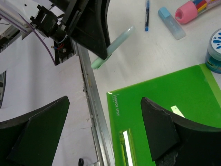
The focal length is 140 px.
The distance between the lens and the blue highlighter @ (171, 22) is 354 mm.
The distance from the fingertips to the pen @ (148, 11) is 382 mm.
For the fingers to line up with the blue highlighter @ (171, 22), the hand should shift 166 mm right.
